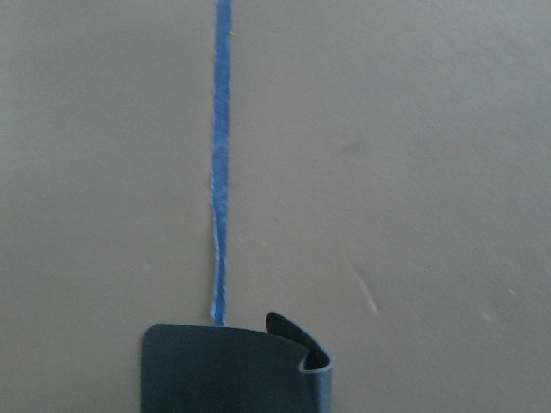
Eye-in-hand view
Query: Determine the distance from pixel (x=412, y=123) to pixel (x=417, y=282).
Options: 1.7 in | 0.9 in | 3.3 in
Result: 3.3 in
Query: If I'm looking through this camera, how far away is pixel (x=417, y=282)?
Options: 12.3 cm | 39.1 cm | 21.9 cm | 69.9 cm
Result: 21.9 cm
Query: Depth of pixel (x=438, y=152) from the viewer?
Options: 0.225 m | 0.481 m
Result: 0.225 m
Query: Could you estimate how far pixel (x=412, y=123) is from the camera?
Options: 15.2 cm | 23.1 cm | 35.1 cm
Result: 23.1 cm
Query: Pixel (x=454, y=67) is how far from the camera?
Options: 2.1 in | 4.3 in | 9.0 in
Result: 9.0 in
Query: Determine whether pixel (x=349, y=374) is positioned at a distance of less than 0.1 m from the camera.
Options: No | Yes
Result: No
